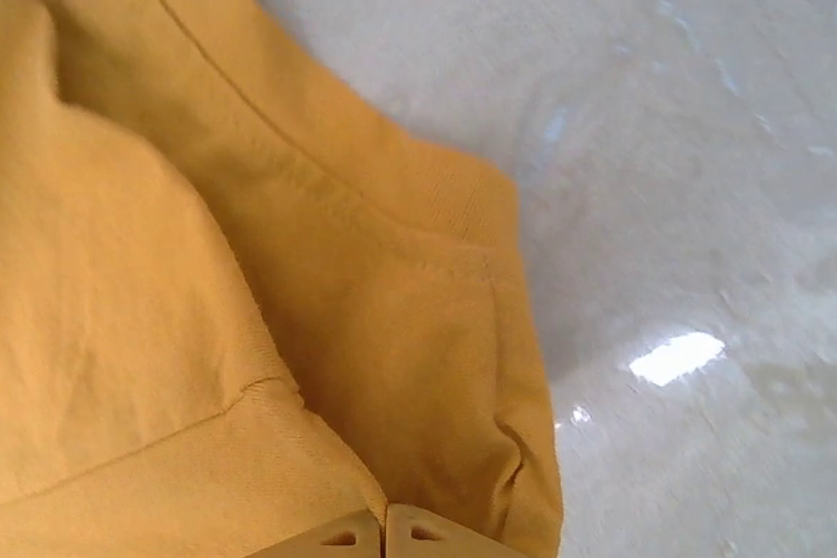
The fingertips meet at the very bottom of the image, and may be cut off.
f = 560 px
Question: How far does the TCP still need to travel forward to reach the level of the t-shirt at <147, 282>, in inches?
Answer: The t-shirt at <147, 282> is 1.9 in ahead.

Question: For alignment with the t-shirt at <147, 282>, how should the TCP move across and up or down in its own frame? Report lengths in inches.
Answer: Move 2.2 in to the left and 1.0 in up.

